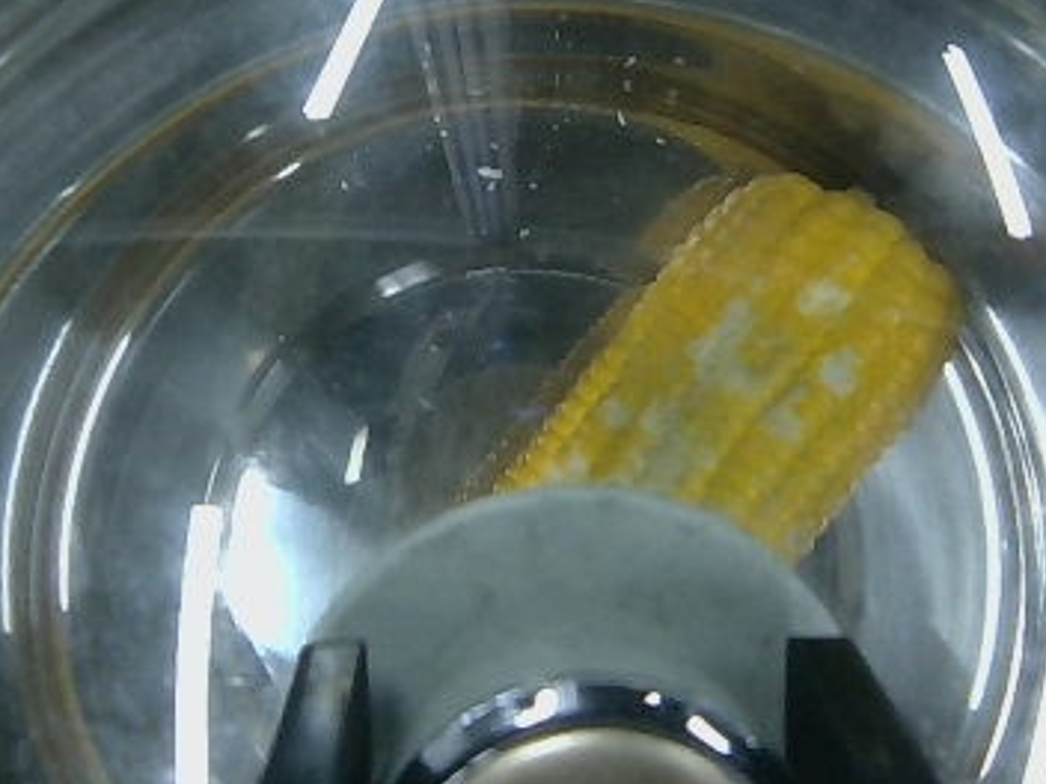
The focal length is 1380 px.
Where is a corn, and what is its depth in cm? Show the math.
Location: (785, 343)
Edges: (627, 306), (862, 473)
Span in the image = √((862 - 627)² + (473 - 306)²) = 288 px
True span ≈ 4.9 cm
Depth = focal length × true span / span in the image = 1380 × 4.9 / 288 = 23.5 cm
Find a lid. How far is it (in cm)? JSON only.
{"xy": [173, 292], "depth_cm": 24.7}
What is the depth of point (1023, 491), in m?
0.248
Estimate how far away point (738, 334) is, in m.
0.234
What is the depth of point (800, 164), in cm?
23.9
